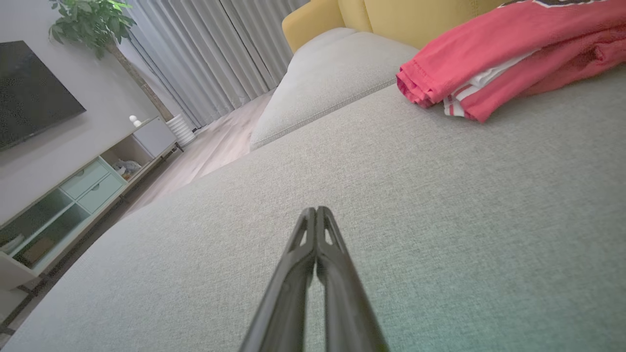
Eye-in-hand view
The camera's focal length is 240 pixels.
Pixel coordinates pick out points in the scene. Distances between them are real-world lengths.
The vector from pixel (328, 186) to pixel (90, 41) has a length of 367.5 cm.
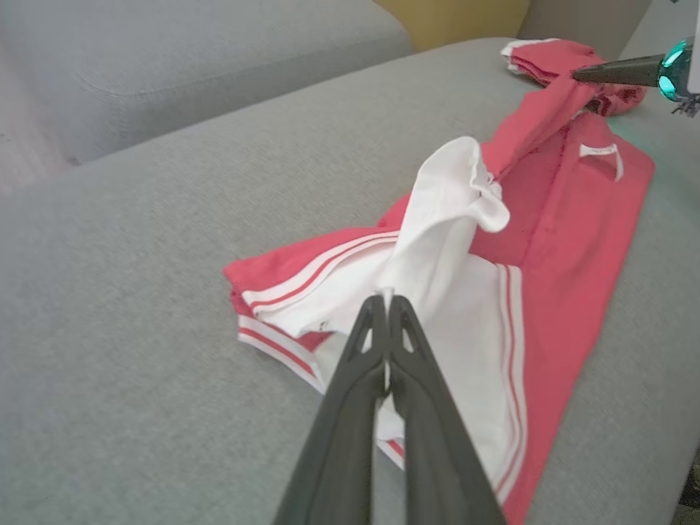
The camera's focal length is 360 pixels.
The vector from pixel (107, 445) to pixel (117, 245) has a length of 12.6 cm.
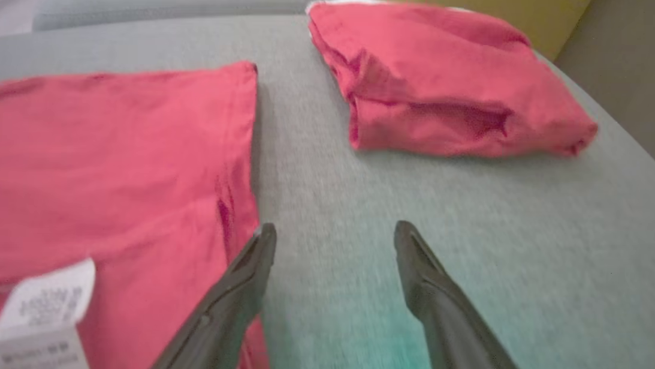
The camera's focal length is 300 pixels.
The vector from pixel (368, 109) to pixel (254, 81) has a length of 7.4 cm.
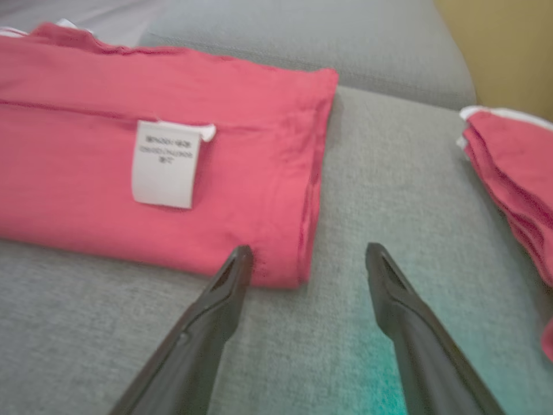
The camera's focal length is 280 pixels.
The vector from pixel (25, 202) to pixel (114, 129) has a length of 6.1 cm.
